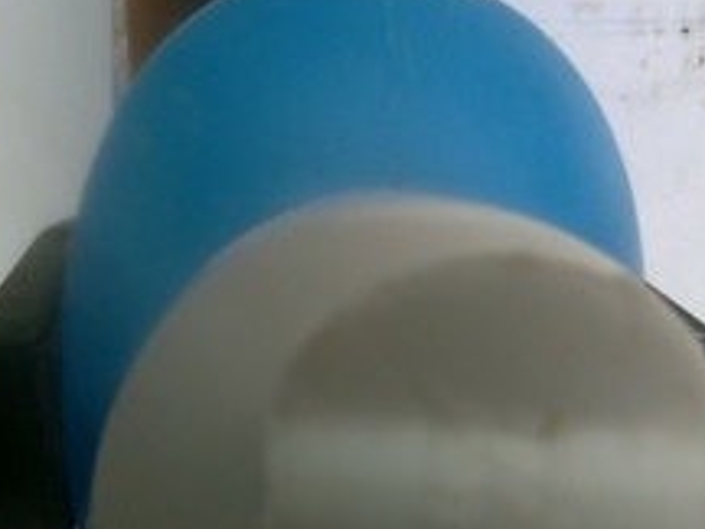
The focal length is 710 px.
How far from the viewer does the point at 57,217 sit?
1.190 feet

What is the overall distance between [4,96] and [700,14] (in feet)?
1.17

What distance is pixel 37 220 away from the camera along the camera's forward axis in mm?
363

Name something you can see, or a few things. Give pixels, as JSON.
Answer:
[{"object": "white cap", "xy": [429, 419]}, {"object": "bottle", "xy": [357, 151]}]

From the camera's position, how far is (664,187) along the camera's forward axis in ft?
1.28

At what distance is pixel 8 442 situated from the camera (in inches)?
3.18

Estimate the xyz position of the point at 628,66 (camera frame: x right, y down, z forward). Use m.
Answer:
(0.136, -0.100, 0.376)

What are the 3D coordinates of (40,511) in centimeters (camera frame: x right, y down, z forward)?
(-3.8, 3.0, 8.3)

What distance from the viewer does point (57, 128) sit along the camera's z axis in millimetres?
354

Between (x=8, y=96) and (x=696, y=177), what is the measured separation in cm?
36.0

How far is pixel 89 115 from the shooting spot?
0.35 metres

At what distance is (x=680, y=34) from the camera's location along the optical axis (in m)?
0.38

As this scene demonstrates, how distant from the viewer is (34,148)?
1.165 feet

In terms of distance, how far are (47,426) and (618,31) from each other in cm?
36.2
